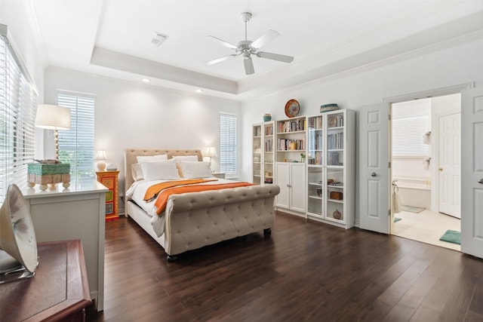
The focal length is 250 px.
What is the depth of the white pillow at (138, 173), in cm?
475.8
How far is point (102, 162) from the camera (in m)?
4.508
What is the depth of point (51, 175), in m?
1.851
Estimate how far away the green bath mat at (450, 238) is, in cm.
367.6
